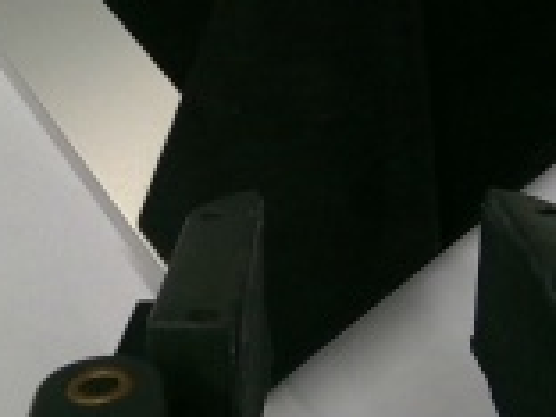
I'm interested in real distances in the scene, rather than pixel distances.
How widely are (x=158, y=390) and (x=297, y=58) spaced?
13.7 centimetres

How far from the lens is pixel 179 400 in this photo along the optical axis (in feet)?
0.242

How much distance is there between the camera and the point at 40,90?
202mm

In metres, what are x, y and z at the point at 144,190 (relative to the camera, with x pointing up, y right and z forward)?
(0.004, -0.032, 0.186)

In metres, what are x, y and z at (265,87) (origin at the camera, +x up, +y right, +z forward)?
(0.030, -0.003, 0.191)

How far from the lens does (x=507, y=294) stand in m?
0.089

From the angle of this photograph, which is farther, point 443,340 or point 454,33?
point 454,33

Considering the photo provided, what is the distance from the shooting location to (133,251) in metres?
0.182

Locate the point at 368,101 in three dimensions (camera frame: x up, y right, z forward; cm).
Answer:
(2.6, 2.2, 18.7)

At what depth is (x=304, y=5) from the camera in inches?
7.89

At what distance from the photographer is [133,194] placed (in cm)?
18.6

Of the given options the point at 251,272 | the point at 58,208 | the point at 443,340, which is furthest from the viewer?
the point at 58,208

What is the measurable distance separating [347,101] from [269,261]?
0.147ft

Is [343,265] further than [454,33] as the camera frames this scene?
No

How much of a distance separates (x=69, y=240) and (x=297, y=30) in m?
0.077

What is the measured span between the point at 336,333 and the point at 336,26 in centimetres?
7.9

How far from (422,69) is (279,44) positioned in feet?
0.119

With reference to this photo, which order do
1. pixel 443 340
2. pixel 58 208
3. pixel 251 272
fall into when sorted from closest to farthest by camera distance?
pixel 251 272, pixel 443 340, pixel 58 208

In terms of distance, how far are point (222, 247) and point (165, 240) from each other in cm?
9.2

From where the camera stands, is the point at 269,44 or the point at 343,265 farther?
the point at 269,44

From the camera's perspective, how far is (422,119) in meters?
0.184

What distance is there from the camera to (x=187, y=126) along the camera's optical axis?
18.9cm

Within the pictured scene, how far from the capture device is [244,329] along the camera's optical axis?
0.256 feet
